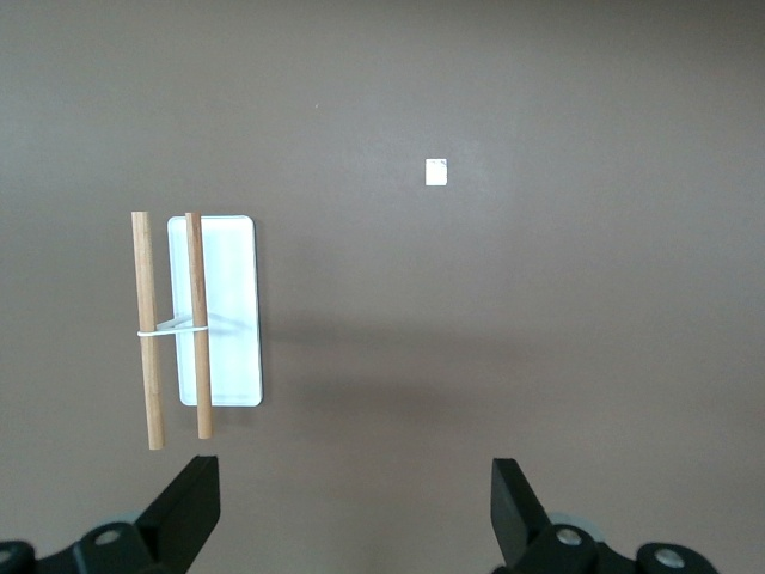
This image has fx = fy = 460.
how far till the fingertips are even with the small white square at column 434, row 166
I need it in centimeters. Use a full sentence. Moving straight along its axis, the tool tip reaches the level of the small white square at column 434, row 166 after 39.7 cm.
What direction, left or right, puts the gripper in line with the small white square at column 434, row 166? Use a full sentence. From the hand's current position, the small white square at column 434, row 166 is to the right.
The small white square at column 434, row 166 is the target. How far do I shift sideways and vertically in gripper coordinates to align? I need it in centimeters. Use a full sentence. To center the small white square at column 434, row 166 on the tool axis, the gripper moves 6.6 cm right and 17.5 cm up.
